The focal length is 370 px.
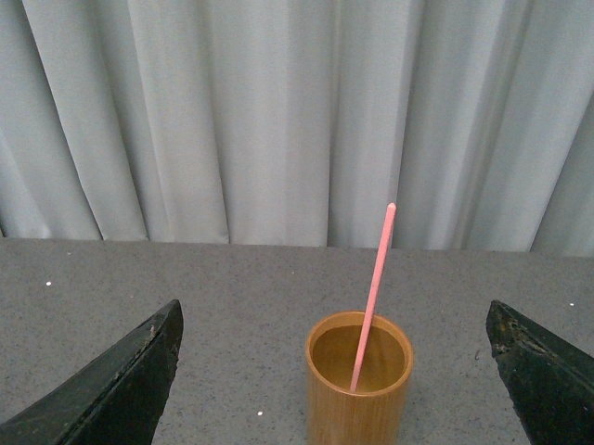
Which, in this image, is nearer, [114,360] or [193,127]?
[114,360]

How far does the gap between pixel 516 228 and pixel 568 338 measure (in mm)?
217

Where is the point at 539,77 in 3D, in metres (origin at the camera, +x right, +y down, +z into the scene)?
(0.345, -0.214, 0.521)

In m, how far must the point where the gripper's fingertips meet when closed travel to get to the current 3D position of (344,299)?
0.43

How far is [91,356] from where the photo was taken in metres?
0.43

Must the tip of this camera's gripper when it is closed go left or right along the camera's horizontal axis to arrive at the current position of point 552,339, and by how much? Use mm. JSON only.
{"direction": "right", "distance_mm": 49}

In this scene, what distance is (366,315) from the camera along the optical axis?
1.008 feet

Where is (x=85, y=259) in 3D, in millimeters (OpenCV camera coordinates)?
(-346, 52, 599)

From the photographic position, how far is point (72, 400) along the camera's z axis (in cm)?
6.4

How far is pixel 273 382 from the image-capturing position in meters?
0.41

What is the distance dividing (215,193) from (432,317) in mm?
373

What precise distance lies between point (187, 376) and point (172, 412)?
0.04 metres

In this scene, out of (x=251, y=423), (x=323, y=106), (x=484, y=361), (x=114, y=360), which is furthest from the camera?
(x=323, y=106)

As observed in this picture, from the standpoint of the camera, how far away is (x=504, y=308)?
0.307 feet

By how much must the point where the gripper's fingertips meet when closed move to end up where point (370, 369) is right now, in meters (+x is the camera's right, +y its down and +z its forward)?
(0.059, 0.108, 0.237)

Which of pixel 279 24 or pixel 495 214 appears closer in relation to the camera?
pixel 279 24

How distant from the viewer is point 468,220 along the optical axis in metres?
0.66

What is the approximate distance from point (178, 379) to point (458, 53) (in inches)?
21.61

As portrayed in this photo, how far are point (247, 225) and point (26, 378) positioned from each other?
36.0 cm

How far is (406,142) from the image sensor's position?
1.884ft

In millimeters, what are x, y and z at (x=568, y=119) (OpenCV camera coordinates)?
(385, -154, 520)

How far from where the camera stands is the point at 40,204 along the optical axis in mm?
619

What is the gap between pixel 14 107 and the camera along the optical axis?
20.84 inches

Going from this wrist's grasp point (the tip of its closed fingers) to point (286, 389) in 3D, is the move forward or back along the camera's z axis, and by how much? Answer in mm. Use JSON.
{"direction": "forward", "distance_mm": 297}

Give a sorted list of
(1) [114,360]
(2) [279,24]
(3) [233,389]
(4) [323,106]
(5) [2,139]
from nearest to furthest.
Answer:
1. (1) [114,360]
2. (3) [233,389]
3. (2) [279,24]
4. (4) [323,106]
5. (5) [2,139]

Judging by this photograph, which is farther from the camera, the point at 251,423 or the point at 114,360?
the point at 251,423

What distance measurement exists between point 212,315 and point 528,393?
44.9 centimetres
